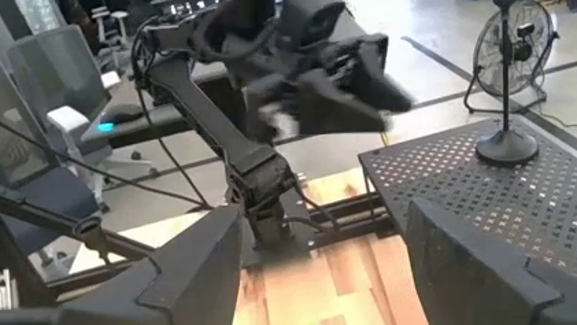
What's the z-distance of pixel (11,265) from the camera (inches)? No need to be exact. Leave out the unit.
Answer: 24
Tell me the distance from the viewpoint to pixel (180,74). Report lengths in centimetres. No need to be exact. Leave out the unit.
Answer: 69
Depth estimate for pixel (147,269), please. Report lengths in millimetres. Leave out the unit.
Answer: 70
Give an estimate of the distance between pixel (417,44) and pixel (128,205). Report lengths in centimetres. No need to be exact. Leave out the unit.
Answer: 273
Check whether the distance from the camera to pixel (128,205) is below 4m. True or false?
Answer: True.
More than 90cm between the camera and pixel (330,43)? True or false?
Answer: False.
